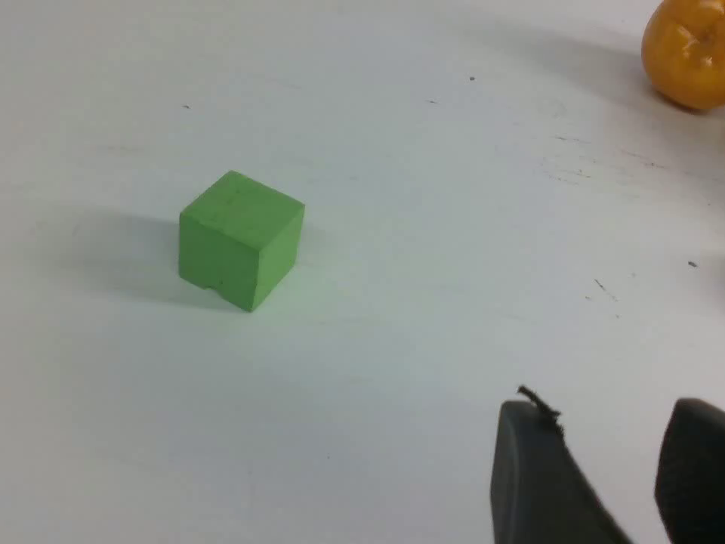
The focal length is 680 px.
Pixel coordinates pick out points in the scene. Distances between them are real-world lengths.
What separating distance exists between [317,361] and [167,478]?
7.0 cm

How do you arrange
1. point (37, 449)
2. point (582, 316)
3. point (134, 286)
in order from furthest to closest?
1. point (582, 316)
2. point (134, 286)
3. point (37, 449)

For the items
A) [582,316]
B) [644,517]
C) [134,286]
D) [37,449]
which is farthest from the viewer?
[582,316]

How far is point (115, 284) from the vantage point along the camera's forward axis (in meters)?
0.259

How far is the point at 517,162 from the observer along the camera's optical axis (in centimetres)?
38.0

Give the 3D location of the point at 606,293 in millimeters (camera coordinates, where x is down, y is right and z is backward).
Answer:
(10, 111, -317)

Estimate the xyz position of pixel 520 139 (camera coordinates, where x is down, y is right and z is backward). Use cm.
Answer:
(-7.7, 9.1, -40.0)

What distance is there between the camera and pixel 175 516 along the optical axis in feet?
0.662

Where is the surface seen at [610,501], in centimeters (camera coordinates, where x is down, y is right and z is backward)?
(7.9, 8.6, -23.8)

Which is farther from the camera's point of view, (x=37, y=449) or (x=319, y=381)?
(x=319, y=381)

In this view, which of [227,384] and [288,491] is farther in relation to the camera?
[227,384]

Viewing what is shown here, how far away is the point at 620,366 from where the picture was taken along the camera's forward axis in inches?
11.24

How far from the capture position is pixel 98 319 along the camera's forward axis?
0.808ft

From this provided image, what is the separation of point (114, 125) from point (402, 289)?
0.536 feet

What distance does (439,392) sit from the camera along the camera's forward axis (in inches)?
10.07

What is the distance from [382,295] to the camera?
0.286 meters

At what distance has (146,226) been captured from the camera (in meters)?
0.285

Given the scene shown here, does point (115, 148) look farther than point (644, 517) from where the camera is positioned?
Yes

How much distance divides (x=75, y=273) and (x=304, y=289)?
89mm

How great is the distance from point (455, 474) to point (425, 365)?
0.045 metres

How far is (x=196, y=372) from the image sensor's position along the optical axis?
23.9 cm

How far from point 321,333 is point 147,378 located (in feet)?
0.220

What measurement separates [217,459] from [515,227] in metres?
0.190
